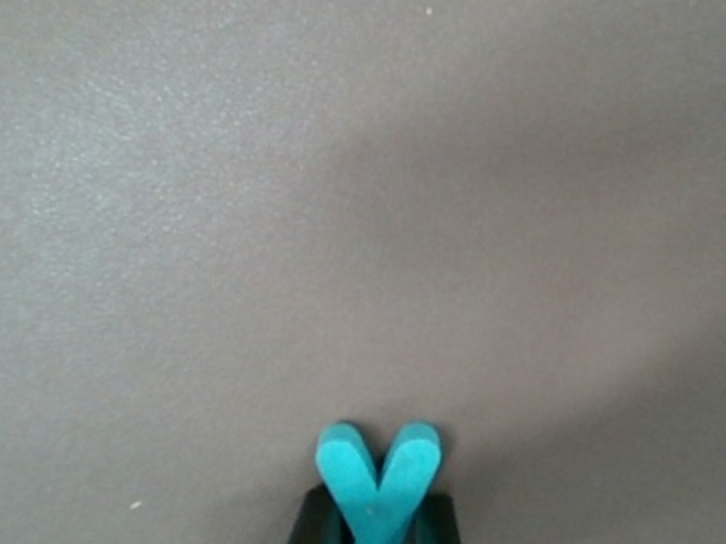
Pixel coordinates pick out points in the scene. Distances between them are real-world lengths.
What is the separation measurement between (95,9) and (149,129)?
0.079 ft

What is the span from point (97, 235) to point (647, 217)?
0.106 meters

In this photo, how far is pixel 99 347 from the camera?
0.528ft

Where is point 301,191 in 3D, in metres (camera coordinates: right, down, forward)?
(-0.012, -0.015, 0.149)

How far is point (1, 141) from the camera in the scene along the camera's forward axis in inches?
6.15

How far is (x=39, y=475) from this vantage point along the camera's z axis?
168mm

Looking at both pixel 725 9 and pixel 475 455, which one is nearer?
pixel 725 9

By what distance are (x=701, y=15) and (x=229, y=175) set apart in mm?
92

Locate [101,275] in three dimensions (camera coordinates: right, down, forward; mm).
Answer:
(-51, 1, 158)

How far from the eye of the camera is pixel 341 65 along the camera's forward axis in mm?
144

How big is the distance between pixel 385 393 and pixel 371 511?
0.023 m

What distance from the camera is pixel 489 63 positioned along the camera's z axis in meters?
0.140

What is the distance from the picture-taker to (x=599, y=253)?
143 millimetres

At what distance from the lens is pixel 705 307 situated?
0.464ft

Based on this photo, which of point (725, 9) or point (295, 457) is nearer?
point (725, 9)

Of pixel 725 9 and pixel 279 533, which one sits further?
pixel 279 533

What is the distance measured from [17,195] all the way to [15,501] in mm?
65

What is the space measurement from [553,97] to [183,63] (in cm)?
6.9

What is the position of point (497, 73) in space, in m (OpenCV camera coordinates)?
(0.025, -0.037, 0.140)

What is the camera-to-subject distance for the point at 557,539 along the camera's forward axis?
154 millimetres

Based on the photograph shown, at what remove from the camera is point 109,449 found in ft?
0.541
